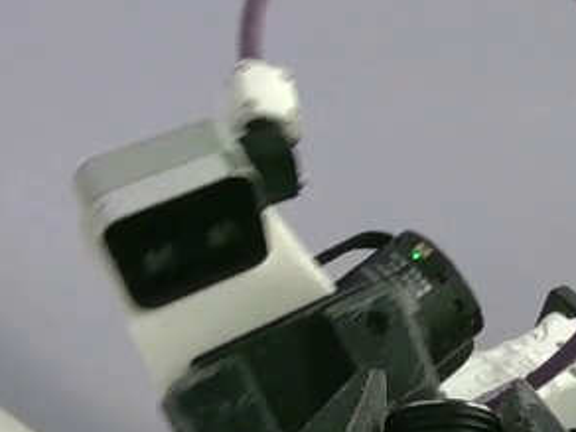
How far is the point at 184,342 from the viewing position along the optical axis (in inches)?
8.89

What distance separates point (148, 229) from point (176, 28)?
632mm

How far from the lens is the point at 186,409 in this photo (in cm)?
20.2

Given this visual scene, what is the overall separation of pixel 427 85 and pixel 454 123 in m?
0.05

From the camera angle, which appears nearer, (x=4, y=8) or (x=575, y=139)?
(x=575, y=139)

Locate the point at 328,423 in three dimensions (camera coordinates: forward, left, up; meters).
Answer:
(0.113, -0.006, -0.031)

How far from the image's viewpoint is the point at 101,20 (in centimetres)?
81.3

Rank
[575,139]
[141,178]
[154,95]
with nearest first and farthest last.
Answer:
[141,178]
[575,139]
[154,95]

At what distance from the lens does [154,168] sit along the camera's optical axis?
0.680ft

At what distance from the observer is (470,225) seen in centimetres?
77.5

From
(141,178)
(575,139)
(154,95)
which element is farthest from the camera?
(154,95)

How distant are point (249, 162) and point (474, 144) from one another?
59.1 cm

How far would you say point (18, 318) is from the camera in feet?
2.75

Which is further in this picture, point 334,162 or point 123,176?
point 334,162

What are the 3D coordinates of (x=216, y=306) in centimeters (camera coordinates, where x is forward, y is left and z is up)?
(22.8, 2.0, -2.6)

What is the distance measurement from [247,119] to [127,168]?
0.04m

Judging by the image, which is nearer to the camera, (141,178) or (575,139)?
(141,178)

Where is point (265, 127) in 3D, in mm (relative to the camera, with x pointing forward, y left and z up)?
(230, 6, 25)

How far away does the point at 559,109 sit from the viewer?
75.7 cm

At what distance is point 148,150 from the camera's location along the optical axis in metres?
0.21

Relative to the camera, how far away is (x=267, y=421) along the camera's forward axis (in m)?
0.20

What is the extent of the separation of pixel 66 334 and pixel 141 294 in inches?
25.67

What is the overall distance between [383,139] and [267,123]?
0.56 meters
